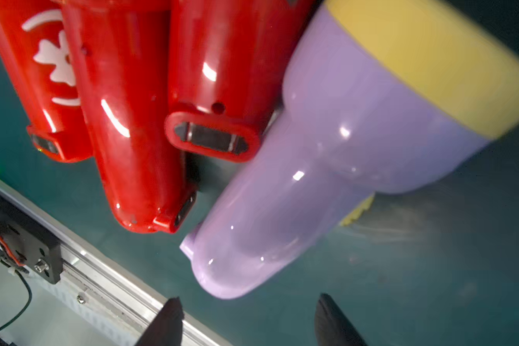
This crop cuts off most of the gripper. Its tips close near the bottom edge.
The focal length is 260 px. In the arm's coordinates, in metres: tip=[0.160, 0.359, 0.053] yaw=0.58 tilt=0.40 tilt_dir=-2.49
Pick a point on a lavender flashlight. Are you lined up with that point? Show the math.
Lavender flashlight: pixel (333, 157)
Spot straight below the gripper: (265, 292)
Error right in the image ≈ 0.016 m
Error up in the image ≈ 0.063 m
Image right, in the arm's axes = (cos(yaw), sin(yaw)) = (cos(0.58), sin(0.58)) = (0.836, 0.548)
Image up, in the arm's axes = (-sin(yaw), cos(yaw)) = (-0.548, 0.836)
Move = error right * image right + error up * image up = 0.016 * (0.836, 0.548) + 0.063 * (-0.548, 0.836) = (-0.021, 0.061) m
Goal = tip + move = (0.160, 0.359) + (-0.021, 0.061) = (0.139, 0.420) m
Length of the move = sqrt((-0.021)^2 + 0.061^2) = 0.065 m
Lined up (within 0.02 m)? 0.065 >= 0.02, so no
